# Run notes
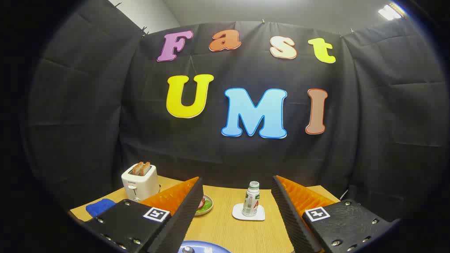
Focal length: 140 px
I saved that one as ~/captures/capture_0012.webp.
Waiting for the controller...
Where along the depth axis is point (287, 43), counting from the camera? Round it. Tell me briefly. 27 inches or so.
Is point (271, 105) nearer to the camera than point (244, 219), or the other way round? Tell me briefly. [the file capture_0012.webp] Point (244, 219) is in front.
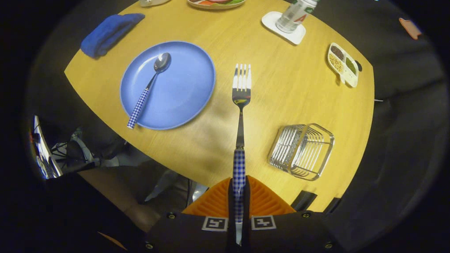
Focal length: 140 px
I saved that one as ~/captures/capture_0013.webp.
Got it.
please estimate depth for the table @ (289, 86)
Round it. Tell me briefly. 12 inches, roughly.
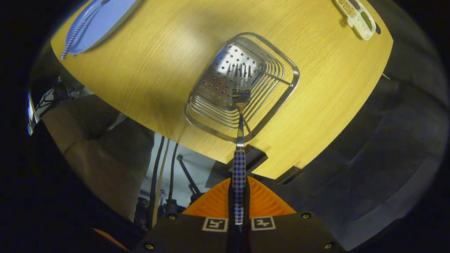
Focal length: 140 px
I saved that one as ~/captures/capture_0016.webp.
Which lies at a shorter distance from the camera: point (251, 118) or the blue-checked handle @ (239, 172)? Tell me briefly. The blue-checked handle @ (239, 172), by the look of it.
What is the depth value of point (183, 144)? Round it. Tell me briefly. About 11 inches.
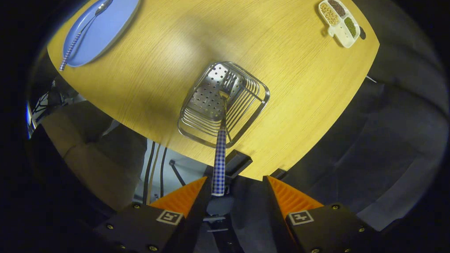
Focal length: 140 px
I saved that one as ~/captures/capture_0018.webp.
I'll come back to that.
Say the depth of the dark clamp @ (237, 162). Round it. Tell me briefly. Somewhere near 13 inches.
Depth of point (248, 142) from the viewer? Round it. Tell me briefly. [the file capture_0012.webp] 29 inches, roughly.
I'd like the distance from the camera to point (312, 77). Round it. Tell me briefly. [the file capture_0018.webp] Estimated at 10 inches.
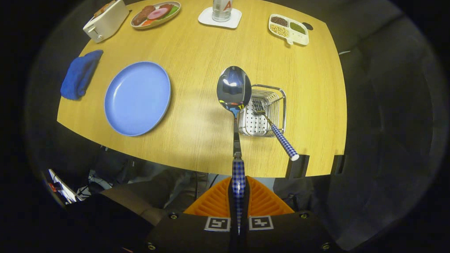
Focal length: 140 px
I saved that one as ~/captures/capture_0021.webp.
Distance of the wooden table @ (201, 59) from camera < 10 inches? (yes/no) no
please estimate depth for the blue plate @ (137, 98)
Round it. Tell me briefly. I'd say 13 inches.
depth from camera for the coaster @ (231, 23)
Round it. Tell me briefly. Around 14 inches.
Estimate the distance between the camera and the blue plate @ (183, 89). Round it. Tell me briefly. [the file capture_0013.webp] Approximately 11 inches.
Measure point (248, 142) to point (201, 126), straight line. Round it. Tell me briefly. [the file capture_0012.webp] They're about 11 inches apart.
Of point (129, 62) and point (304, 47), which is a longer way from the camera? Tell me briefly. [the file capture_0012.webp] Point (129, 62) is deeper.
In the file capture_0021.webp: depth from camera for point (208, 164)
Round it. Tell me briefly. Maybe 13 inches.
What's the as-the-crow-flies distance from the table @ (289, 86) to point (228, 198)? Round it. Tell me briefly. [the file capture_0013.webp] I get 12 inches.
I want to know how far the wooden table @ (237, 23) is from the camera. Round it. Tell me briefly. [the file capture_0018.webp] Approximately 7 inches.
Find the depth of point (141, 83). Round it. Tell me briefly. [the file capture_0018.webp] It's 8 inches away.
